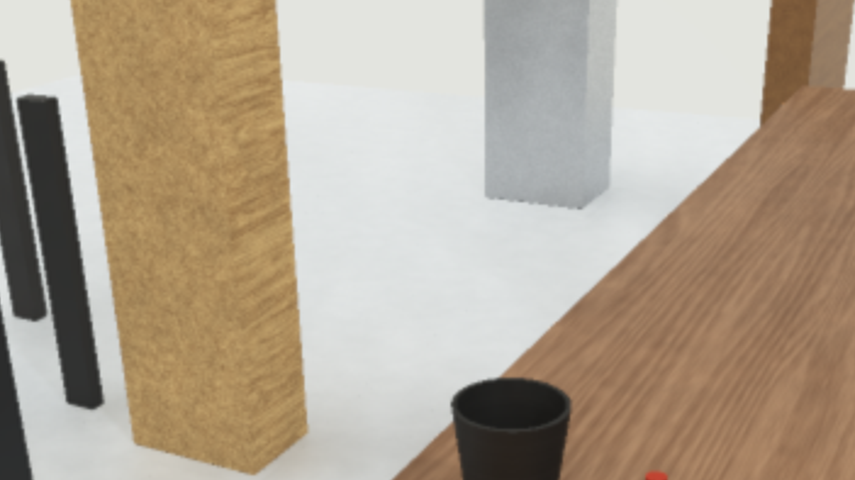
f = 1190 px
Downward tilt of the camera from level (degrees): 19
